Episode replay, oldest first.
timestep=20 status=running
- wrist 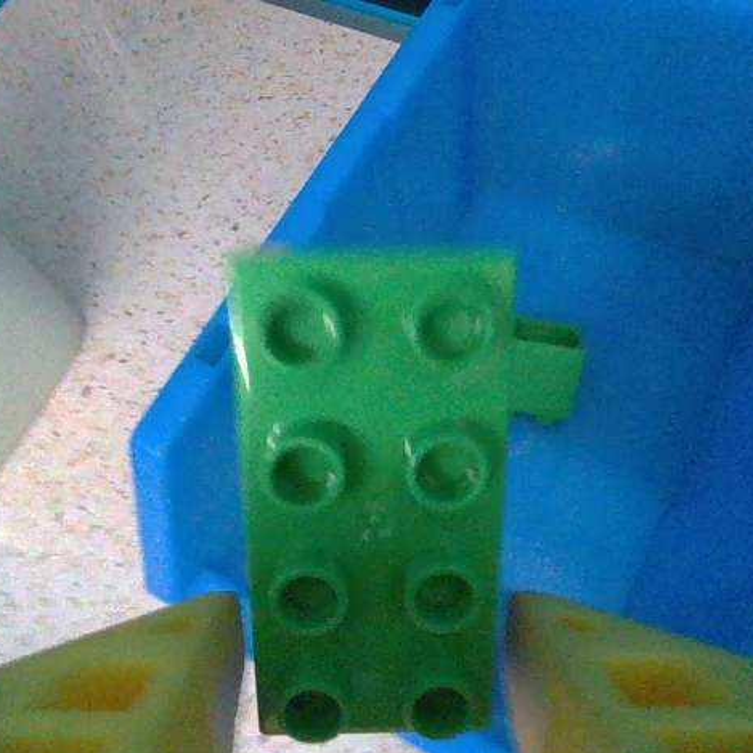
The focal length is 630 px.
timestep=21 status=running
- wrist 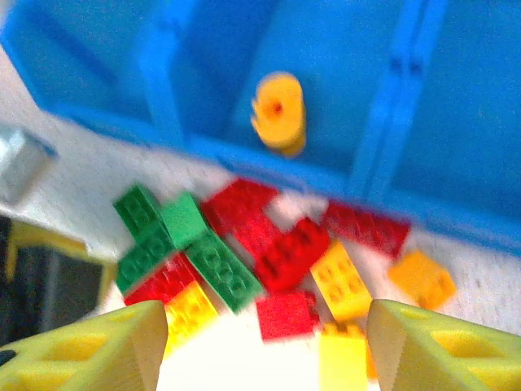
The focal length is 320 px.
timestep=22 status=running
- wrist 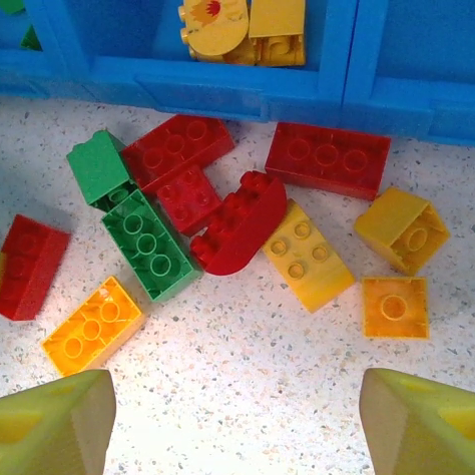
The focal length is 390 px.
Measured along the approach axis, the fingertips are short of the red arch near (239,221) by 128 millimetres.
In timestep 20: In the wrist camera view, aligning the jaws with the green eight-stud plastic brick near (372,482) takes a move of 1 millimetre to the left and 25 millimetres up.
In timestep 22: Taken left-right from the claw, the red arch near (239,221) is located 2 millimetres to the right.
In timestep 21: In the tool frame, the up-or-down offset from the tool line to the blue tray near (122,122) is 10 millimetres up.
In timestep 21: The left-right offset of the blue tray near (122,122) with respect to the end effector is 122 millimetres to the left.
